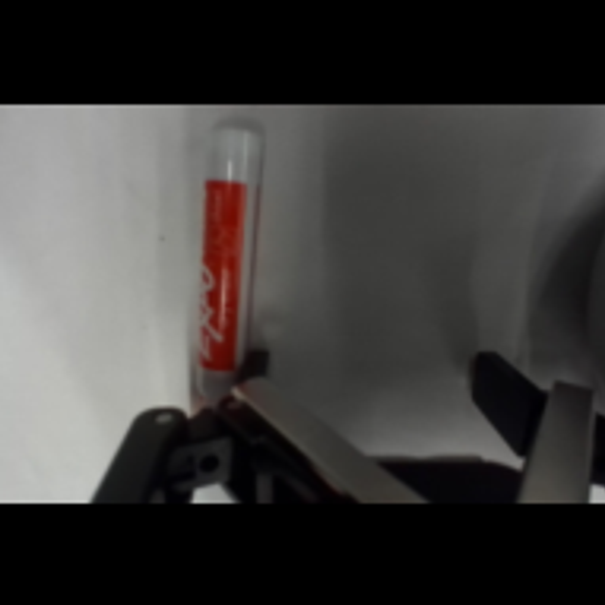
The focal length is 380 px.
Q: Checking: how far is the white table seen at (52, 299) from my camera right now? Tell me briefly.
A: That's 140 mm.
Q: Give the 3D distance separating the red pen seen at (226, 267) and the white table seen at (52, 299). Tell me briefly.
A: Just about 70 mm.
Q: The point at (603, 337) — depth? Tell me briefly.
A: I'd say 134 mm.
